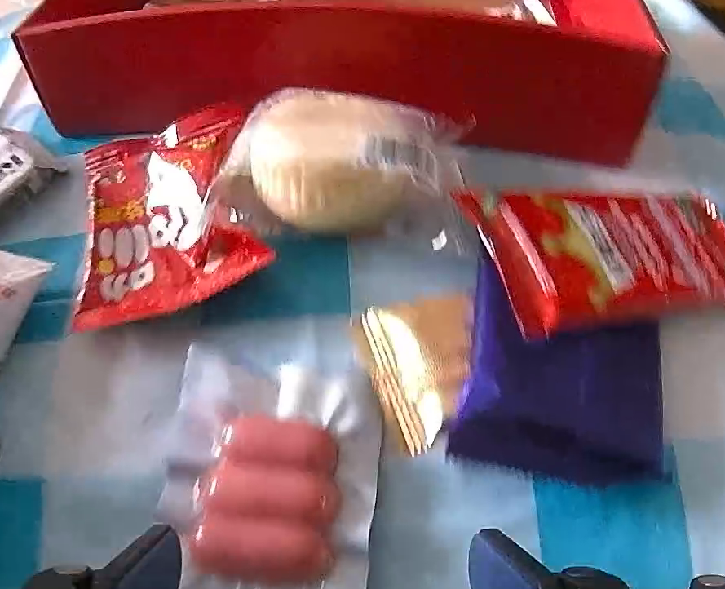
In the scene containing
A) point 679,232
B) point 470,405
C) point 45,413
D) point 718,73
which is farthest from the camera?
point 718,73

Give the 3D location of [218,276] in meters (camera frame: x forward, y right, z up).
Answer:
(0.214, -0.051, 0.007)

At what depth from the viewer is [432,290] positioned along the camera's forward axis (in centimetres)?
22.4

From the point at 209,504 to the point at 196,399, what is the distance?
4.3 cm

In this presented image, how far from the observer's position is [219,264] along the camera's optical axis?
21.9 centimetres

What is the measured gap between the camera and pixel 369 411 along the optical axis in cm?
19.8

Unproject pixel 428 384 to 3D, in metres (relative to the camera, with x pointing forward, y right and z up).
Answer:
(0.194, 0.021, -0.029)

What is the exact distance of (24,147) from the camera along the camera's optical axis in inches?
10.24

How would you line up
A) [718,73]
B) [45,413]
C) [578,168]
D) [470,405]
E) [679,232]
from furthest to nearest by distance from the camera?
[718,73] > [578,168] > [679,232] > [45,413] > [470,405]

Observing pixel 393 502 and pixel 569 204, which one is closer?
pixel 393 502

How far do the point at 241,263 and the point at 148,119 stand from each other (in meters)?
0.115

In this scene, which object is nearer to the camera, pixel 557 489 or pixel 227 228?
pixel 557 489

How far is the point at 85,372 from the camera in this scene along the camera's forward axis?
0.683 ft

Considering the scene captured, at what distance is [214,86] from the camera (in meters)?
0.261

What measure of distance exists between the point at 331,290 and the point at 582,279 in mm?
90

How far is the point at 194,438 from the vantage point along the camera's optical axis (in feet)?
0.637

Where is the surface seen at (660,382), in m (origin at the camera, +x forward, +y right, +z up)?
(0.190, 0.103, -0.026)

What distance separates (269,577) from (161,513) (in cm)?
4.3

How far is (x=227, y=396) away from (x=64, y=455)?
63 mm

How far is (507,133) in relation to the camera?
10.39 inches

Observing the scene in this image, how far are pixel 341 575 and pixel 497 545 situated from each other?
72mm

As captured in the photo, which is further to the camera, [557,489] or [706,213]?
[706,213]

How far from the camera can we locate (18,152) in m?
0.255
